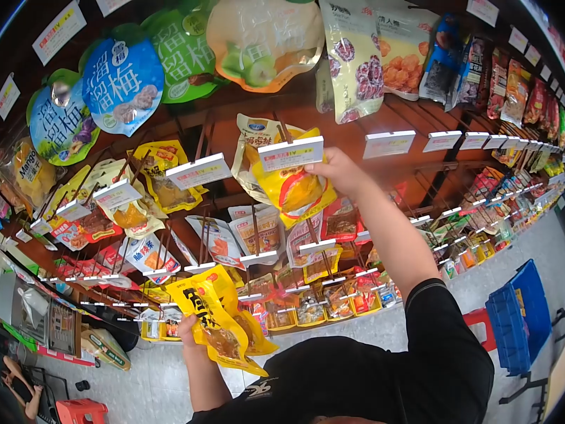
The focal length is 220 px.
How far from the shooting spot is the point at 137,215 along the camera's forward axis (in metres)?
0.433

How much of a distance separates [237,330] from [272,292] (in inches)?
24.58

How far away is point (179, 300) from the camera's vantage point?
380 millimetres

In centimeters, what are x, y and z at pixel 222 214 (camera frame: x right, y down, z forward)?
(-17.8, 0.8, 63.2)

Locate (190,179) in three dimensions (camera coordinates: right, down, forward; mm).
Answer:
(-124, -44, 274)

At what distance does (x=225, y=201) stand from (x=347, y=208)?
36.6 cm

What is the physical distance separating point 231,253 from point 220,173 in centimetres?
46.8

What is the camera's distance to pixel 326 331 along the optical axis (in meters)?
1.328

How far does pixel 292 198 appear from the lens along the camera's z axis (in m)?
0.415

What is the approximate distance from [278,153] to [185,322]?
0.360m

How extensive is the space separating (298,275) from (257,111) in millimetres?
710

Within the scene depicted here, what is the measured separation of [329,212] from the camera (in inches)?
25.68

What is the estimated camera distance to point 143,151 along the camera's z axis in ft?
1.274

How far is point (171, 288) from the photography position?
37.5cm

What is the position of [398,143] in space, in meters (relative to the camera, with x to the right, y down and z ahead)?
(0.173, -0.102, 0.280)

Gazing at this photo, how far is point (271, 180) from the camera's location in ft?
1.211

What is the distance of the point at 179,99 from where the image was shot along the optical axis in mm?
271

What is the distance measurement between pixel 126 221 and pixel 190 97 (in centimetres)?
35.7
